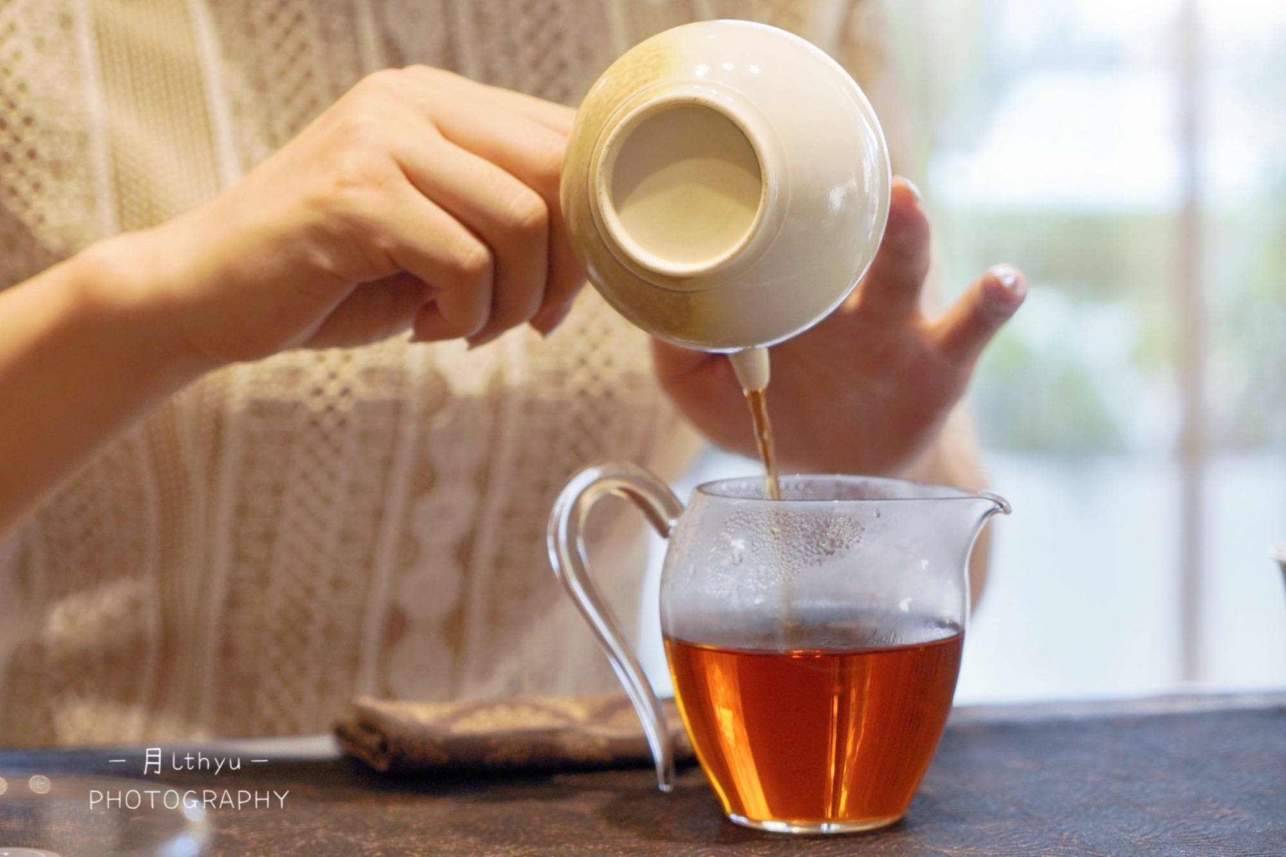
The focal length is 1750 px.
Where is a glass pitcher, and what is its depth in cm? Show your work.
Location: (795, 632)
Edge pixels: (571, 481), (937, 732)
Size in pixels = √((937 − 571)² + (732 − 481)²) = 444 px
Actual size ≈ 10.6 cm
Depth = focal length × actual size / size in pixels = 1750 × 10.6 / 444 = 41.8 cm
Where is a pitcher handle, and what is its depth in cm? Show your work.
Location: (589, 595)
Edge pixels: (594, 466), (661, 790)
Size in pixels = √((661 − 594)² + (790 − 466)²) = 331 px
Actual size ≈ 8.6 cm
Depth = focal length × actual size / size in pixels = 1750 × 8.6 / 331 = 45.5 cm
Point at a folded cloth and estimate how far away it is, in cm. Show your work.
Location: (504, 732)
Edge pixels: (334, 732), (687, 735)
Size in pixels = √((687 − 334)² + (735 − 732)²) = 353 px
Actual size ≈ 9.3 cm
Depth = focal length × actual size / size in pixels = 1750 × 9.3 / 353 = 46.1 cm
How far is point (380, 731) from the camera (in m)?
0.461
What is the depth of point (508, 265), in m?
0.458
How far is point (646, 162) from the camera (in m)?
0.394
